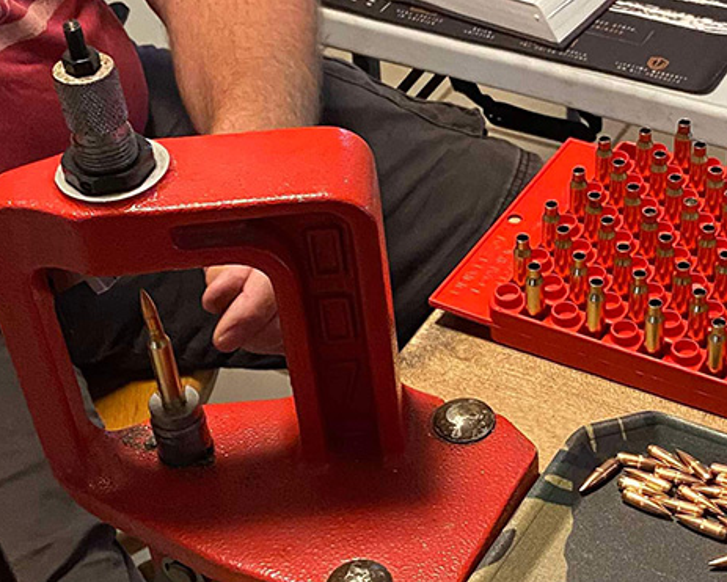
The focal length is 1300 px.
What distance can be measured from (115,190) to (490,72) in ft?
2.12

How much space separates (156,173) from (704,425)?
0.35 metres

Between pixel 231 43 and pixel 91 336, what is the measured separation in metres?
0.28

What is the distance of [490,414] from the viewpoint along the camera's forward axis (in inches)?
30.1

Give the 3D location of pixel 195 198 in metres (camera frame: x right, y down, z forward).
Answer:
(-0.08, -0.04, 0.63)

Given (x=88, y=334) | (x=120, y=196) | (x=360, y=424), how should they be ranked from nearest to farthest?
(x=120, y=196) → (x=360, y=424) → (x=88, y=334)

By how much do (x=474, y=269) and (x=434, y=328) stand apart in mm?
49

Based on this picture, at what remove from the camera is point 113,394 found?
1.09 meters

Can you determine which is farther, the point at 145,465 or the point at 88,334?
the point at 88,334

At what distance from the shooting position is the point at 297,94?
1.12m

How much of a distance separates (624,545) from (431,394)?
17cm

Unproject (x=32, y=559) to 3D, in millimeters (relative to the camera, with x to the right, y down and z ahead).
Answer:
(-221, 180, 923)

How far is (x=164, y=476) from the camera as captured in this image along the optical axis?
30.1 inches

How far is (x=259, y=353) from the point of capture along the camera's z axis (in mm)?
1017

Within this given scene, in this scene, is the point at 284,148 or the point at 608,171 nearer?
the point at 284,148

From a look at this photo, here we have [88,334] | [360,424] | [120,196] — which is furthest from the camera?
[88,334]

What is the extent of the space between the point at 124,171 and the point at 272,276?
97 millimetres

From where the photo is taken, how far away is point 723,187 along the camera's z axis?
0.84 meters

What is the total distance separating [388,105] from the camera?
4.19 feet

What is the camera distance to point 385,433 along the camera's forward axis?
747 millimetres

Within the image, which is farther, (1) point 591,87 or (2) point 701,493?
(1) point 591,87

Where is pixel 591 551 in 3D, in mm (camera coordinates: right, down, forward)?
(120, 137, 684)

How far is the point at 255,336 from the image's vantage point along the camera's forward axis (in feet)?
2.98
